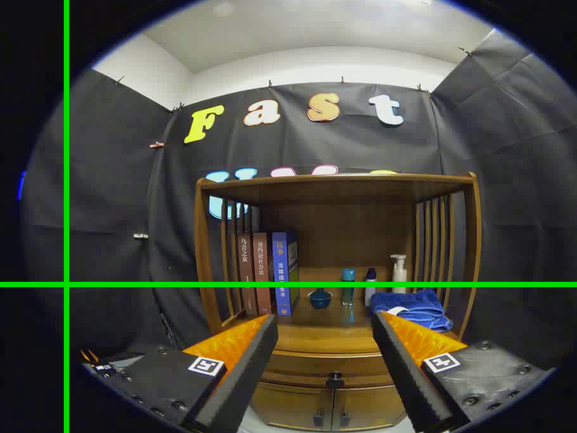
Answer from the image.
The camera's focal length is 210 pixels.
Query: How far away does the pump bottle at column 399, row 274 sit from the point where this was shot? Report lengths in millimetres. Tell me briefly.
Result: Its depth is about 517 millimetres.
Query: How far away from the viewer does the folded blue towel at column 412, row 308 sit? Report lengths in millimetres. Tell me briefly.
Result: The depth is 358 millimetres.
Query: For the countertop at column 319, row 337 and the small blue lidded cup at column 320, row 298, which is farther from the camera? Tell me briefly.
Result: It's the small blue lidded cup.
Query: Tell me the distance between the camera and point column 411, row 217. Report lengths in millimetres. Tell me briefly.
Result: The depth is 607 millimetres.
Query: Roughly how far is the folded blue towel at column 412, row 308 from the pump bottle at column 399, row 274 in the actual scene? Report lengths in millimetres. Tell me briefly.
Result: It's about 172 millimetres.
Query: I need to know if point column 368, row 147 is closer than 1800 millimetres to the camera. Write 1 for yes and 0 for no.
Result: 1
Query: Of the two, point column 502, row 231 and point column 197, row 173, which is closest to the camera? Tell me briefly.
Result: The nearer one is point column 502, row 231.
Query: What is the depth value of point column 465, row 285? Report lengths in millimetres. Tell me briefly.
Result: The camera is 268 millimetres from point column 465, row 285.
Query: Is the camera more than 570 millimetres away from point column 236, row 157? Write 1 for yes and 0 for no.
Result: 1
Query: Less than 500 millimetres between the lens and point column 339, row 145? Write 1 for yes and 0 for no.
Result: 0
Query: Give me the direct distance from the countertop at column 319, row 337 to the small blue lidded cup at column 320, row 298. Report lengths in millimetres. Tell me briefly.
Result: Around 170 millimetres.
